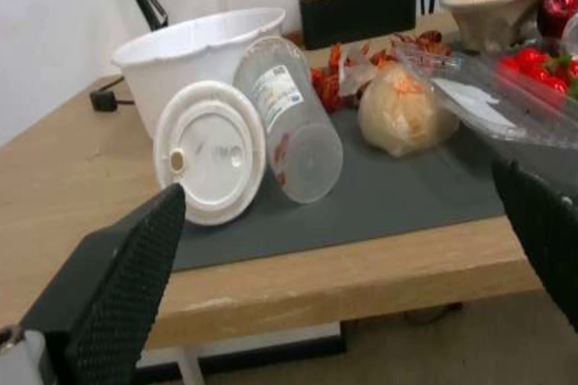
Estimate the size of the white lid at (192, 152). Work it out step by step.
True span ≈ 8.7 cm
Edges: (153, 152), (264, 152)
Apparent span = 264 − 153 = 111 px
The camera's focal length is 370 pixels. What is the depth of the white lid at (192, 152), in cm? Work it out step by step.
Distance from the camera = focal length × true span ÷ apparent span = 370 × 8.7 ÷ 111 = 29.0 cm
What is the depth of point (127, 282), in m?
0.09
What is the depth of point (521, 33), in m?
0.53
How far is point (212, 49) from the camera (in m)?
0.40
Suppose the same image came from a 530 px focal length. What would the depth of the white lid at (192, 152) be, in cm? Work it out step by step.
Distance from the camera = focal length × true span ÷ apparent span = 530 × 8.7 ÷ 111 = 41.5 cm
